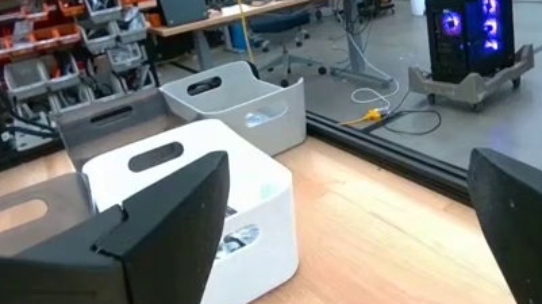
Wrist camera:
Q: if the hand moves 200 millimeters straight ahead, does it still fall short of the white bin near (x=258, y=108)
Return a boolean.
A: True
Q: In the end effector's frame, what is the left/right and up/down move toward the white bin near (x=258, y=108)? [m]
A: 0.067 meters left; 0.147 meters down.
